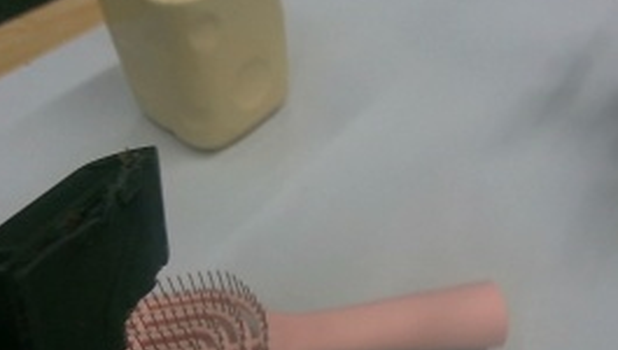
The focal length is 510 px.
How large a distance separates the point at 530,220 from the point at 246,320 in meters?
0.169

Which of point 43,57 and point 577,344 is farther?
point 43,57

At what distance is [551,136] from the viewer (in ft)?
1.075

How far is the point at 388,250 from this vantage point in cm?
27.7

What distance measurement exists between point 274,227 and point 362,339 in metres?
0.090

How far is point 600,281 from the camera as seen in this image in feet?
0.853

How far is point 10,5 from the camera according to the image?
1.633 meters

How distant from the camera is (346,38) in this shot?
0.405m

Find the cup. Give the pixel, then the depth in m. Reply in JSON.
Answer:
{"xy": [192, 31], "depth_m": 0.254}

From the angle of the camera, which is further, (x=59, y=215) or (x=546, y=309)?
(x=546, y=309)

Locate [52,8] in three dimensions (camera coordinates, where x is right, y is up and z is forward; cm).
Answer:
(-23.5, 15.4, 48.1)

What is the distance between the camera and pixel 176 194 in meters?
0.307

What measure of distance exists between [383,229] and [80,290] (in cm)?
22.7

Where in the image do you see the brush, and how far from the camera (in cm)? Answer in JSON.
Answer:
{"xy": [374, 325], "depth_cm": 22.5}

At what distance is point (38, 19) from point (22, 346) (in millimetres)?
484

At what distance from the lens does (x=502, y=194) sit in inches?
11.78

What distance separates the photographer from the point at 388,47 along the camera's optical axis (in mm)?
395

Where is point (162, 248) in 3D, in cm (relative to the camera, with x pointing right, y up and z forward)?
(-2.6, -1.3, 9.3)

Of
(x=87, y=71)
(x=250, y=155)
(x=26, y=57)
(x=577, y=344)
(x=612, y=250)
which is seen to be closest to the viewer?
(x=577, y=344)
